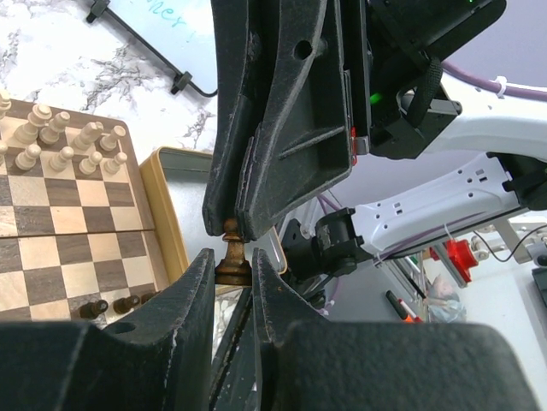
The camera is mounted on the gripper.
Prompt: Check whether the distance from the camera to the spot at pixel (84, 89) exceeds 0.7 m.
Response: No

Prompt: Which is nearer to us in this shot, the spot at pixel (454, 273) or the spot at pixel (497, 193)?
Response: The spot at pixel (497, 193)

Prompt: Quick one: depth of the spot at pixel (232, 302)?
Response: 0.499 m

Prompt: camera to the spot at pixel (375, 59) distance pls
Response: 0.260 m

Prompt: What's the distance to the spot at pixel (487, 178) from the camera position?
Response: 0.453 m

Prompt: Tell me if the spot at pixel (524, 205) is nearer to the camera than 0.22 m.
Response: No

